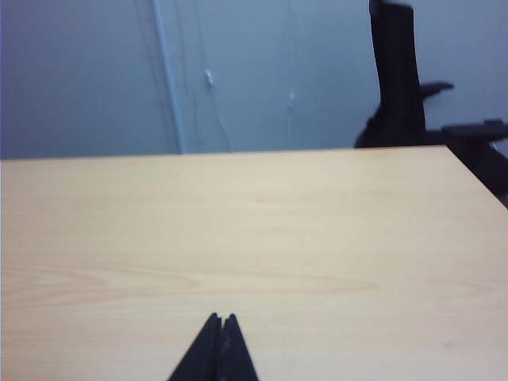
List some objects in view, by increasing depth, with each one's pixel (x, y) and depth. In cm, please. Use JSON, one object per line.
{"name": "black office chair", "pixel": [471, 144], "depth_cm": 120.6}
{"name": "black office chair", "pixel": [398, 120], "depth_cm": 137.3}

